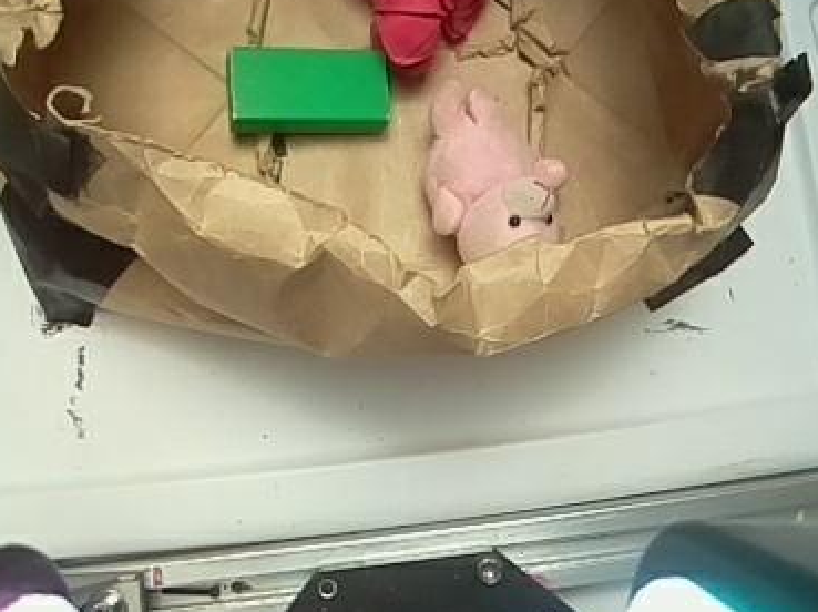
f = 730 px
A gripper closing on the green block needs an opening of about 34mm.
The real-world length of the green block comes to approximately 64mm.
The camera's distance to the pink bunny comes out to 273mm.
